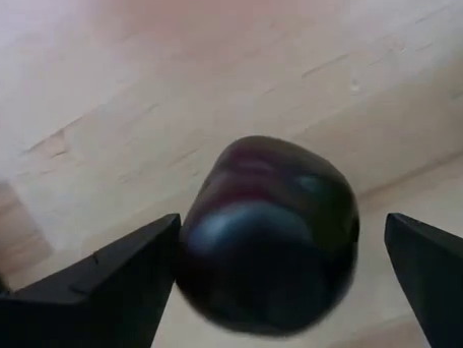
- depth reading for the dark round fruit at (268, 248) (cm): 7.7
